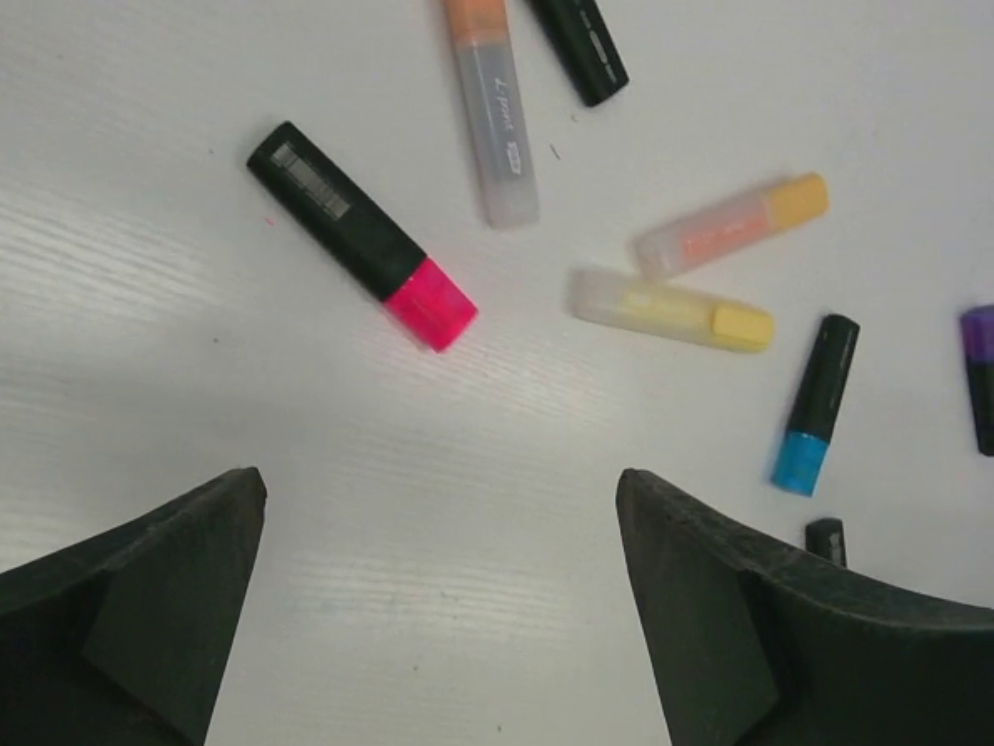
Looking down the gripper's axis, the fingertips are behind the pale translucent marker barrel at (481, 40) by 7.8 in.
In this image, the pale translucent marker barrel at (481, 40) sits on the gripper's right.
